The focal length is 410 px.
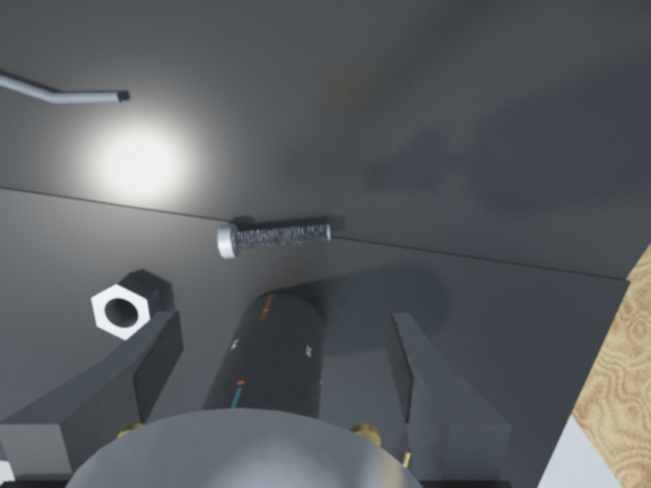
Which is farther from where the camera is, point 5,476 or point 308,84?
point 5,476

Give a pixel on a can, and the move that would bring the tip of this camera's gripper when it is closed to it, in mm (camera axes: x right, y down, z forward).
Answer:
(273, 359), offset (-12, 26, 62)

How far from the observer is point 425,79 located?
0.679 feet

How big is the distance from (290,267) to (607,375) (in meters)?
0.62

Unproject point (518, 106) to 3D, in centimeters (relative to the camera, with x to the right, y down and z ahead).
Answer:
(9.8, -7.0, 21.0)

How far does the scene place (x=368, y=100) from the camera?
0.21 m

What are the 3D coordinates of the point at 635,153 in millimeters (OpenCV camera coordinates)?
(162, -48, 215)

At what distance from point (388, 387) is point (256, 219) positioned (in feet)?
0.46

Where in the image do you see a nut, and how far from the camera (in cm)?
(117, 313), 25.1 cm

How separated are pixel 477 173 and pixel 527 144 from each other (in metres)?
0.03

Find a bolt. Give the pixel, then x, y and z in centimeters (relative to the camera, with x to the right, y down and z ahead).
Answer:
(267, 237), at (-3.2, -0.4, 22.3)

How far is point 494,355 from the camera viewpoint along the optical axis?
26.0 cm

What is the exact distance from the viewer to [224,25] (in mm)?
202

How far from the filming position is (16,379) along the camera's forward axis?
0.924ft

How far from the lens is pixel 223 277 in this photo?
0.25 m

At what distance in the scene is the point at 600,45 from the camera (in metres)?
0.20

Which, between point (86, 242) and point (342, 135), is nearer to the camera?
point (342, 135)

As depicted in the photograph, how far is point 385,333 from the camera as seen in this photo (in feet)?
0.85

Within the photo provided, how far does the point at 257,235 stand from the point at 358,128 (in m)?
0.08

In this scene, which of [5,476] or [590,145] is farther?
[5,476]
